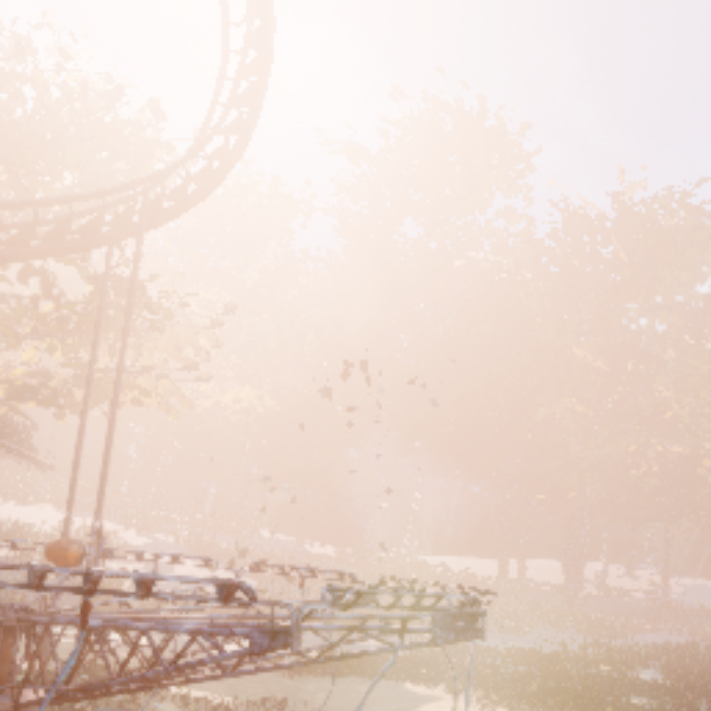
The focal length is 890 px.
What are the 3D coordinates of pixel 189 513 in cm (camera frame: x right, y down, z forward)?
(-1293, 1247, 6912)

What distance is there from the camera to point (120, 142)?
30.5 m

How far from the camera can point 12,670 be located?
381 inches

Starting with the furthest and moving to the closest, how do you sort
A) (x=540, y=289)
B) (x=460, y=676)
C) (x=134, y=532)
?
(x=540, y=289) > (x=134, y=532) > (x=460, y=676)

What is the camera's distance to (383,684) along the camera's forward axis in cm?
2605

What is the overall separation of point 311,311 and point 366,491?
1674 centimetres

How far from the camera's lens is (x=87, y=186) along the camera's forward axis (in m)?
32.1

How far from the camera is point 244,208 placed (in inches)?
2669

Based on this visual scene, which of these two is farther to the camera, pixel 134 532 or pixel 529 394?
pixel 529 394

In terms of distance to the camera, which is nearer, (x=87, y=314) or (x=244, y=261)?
(x=87, y=314)

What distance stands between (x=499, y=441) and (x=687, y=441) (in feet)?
62.2

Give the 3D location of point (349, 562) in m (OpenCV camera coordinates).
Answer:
(-0.41, 17.63, 74.17)

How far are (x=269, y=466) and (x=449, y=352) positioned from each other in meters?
16.7

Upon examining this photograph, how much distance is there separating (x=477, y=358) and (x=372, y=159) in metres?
19.3

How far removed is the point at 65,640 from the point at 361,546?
47827 mm

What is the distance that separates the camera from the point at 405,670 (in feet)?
92.1

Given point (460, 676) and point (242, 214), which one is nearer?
point (460, 676)

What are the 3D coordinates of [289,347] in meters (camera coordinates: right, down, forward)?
(-4.84, -0.48, 65.37)

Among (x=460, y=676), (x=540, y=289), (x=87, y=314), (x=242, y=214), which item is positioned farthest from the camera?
(x=540, y=289)

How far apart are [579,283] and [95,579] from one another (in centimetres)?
7294

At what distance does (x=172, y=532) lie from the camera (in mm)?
57406

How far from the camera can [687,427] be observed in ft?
215

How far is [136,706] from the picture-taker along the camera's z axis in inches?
766
